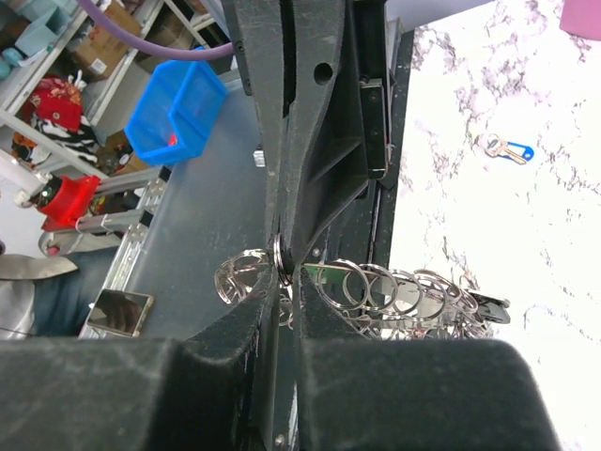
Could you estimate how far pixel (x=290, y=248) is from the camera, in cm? About 14.7 centimetres.
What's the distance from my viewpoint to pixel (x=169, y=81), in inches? About 35.1 inches.
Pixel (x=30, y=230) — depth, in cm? About 203.7 centimetres.
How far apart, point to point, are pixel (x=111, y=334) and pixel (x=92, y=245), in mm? About 476 millimetres.
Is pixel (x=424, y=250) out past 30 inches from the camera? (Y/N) N.
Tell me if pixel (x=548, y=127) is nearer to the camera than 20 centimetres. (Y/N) N.
